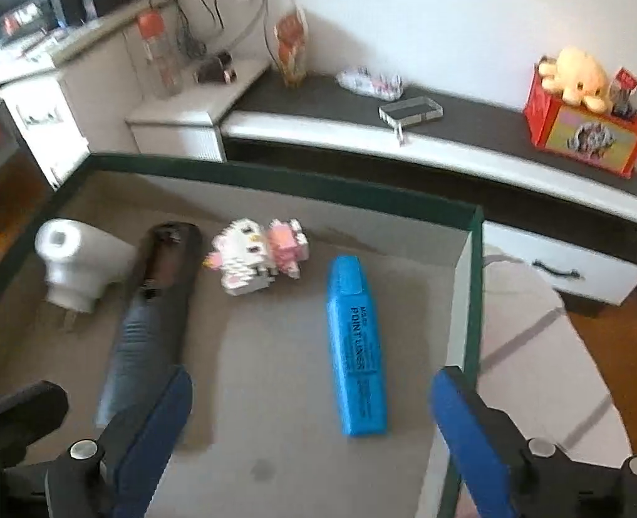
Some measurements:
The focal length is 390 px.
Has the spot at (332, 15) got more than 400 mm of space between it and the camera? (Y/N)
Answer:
Y
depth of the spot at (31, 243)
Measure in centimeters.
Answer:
20.1 cm
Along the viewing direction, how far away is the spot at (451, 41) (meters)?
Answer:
0.873 m
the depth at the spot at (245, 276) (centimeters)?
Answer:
20.7 cm
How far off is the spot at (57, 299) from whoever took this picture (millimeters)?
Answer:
195 mm
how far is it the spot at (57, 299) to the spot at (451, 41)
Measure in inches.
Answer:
41.2 in
